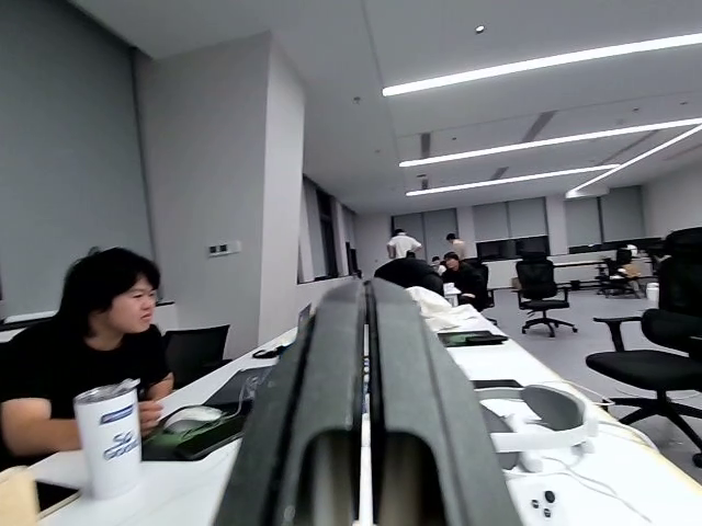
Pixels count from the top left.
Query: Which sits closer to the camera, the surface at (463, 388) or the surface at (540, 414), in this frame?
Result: Should be the surface at (463, 388).
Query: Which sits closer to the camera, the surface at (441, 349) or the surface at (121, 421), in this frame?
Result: Should be the surface at (441, 349).
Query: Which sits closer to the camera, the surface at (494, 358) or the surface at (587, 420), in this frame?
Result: Should be the surface at (587, 420).
